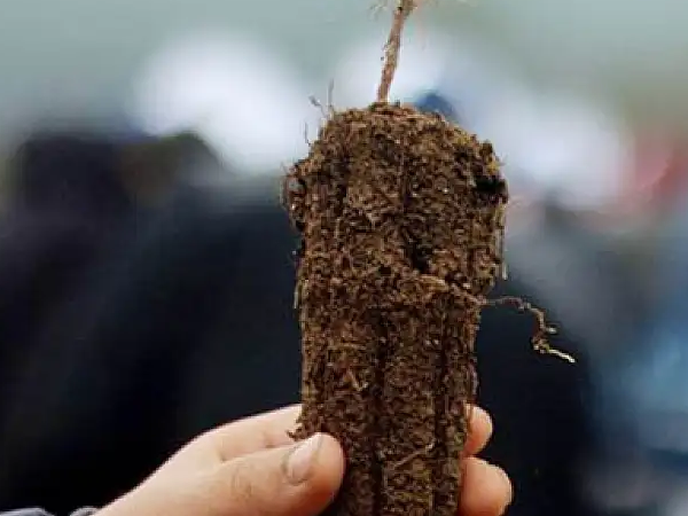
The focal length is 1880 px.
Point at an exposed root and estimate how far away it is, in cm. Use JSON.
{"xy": [541, 327], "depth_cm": 50.4}
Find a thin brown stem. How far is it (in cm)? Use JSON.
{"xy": [398, 26], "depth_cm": 48.8}
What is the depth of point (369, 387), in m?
0.478
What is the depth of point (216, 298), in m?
0.701
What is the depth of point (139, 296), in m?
0.719
